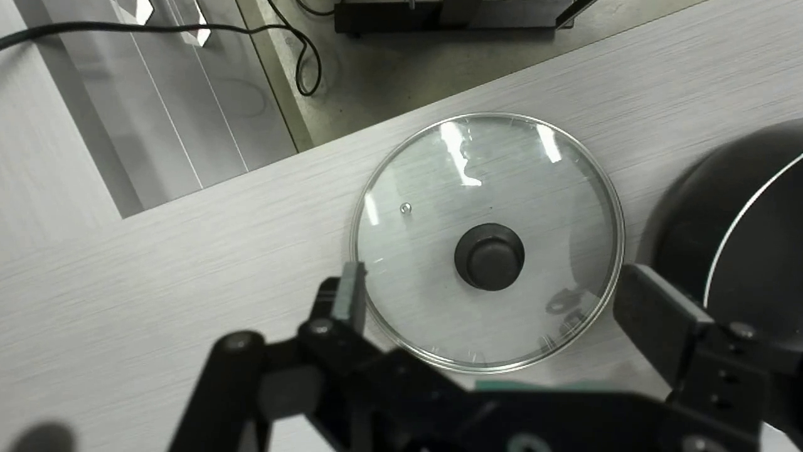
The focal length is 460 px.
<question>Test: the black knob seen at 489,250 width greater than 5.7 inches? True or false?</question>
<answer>false</answer>
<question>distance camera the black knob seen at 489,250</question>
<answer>About 15.1 inches.</answer>
